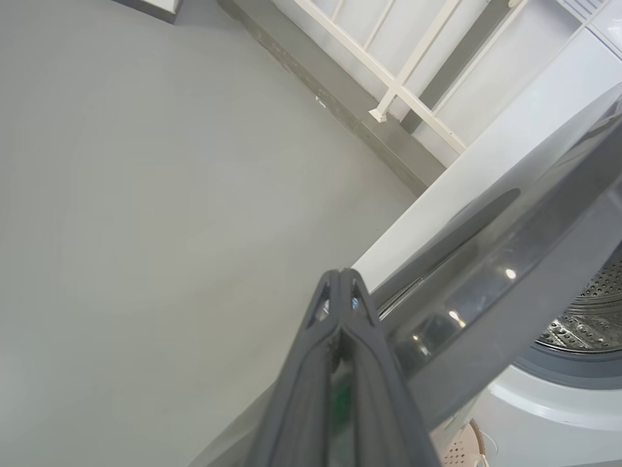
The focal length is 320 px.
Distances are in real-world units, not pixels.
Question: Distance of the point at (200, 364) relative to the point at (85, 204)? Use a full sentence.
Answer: The distance from the point at (85, 204) to the point at (200, 364) is 40.3 cm.

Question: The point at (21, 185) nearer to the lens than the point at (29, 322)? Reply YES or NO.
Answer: NO

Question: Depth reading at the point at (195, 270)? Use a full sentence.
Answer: In camera coordinates, the point at (195, 270) has a depth of 72.2 cm.

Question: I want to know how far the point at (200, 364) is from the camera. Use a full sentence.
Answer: Along the camera's viewing axis, the point at (200, 364) is 62.6 cm out.

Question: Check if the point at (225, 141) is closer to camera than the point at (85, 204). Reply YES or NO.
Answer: NO

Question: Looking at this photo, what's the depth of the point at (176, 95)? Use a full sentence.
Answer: As far as I can tell, the point at (176, 95) is 96.5 cm from the camera.

